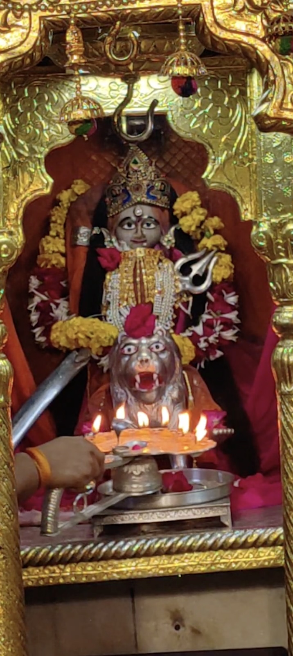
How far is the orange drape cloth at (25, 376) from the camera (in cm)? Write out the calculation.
Edge pixels: (4, 300), (41, 443)
True size ≈ 39.2 cm
Size in pixels = sqrt((41 - 4)^2 + (443 - 300)^2) = 148 px
Focal length ≈ 1070 px
Depth = focal length * true size / size in pixels = 1070 * 39.2 / 148 = 283.4 cm
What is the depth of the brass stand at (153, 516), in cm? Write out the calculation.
Edge pixels: (93, 523), (231, 513)
True size ≈ 33.5 cm
Size in pixels = sqrt((231 - 93)^2 + (523 - 513)^2) = 138 px
Depth = focal length * true size / size in pixels = 1070 * 33.5 / 138 = 259.7 cm
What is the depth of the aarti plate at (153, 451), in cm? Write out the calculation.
Edge pixels: (112, 449), (214, 447)
True size ≈ 24.0 cm
Size in pixels = sqrt((214 - 112)^2 + (449 - 447)^2) = 102 px
Depth = focal length * true size / size in pixels = 1070 * 24.0 / 102 = 251.8 cm
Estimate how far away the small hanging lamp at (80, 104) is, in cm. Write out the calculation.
Edge pixels: (71, 13), (86, 138)
True size ≈ 24.9 cm
Size in pixels = sqrt((86 - 71)^2 + (138 - 13)^2) = 126 px
Depth = focal length * true size / size in pixels = 1070 * 24.9 / 126 = 211.5 cm
